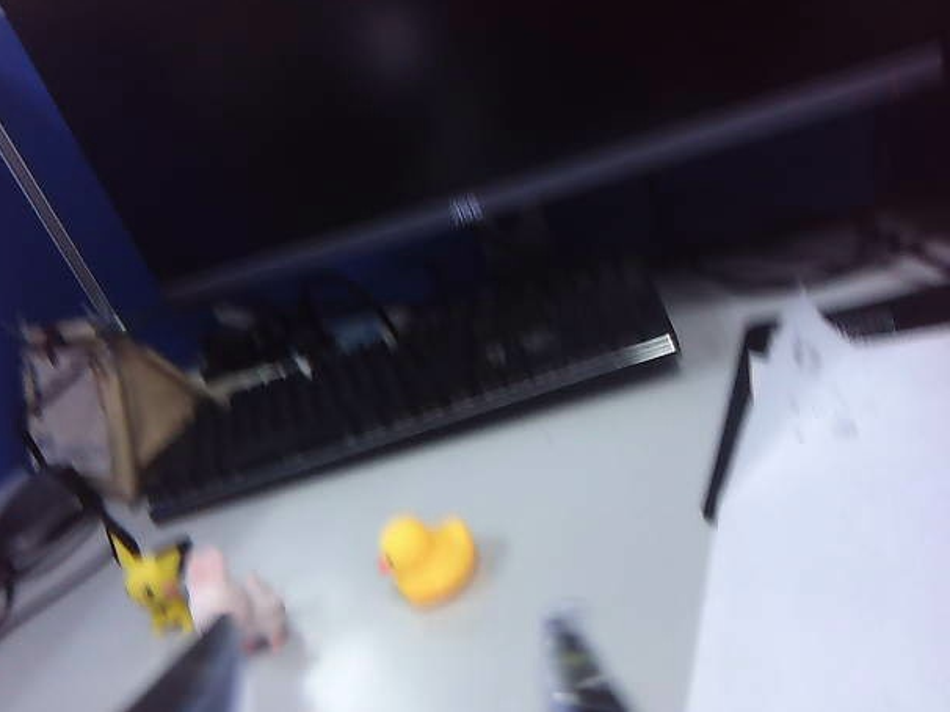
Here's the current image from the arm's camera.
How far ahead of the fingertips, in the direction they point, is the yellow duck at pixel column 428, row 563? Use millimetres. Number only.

200

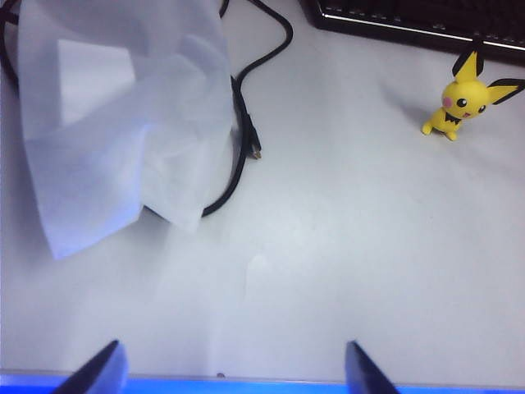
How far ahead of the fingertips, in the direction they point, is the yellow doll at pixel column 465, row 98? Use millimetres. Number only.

212

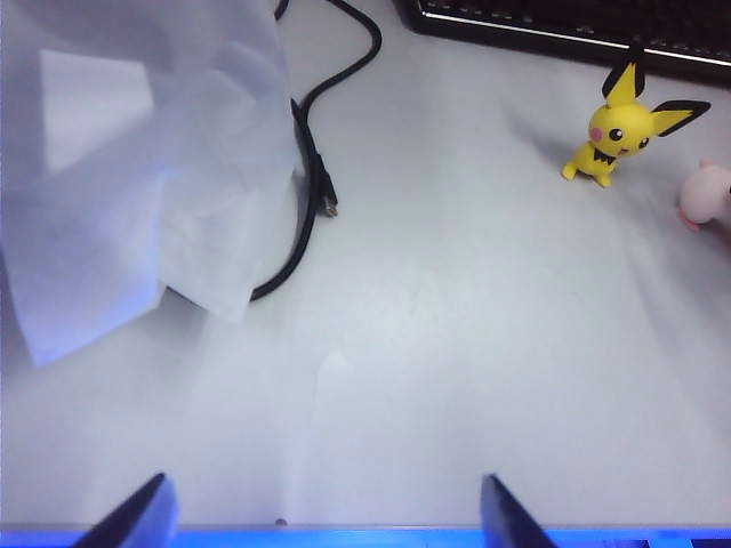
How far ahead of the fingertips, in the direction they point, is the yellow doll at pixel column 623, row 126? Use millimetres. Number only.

216

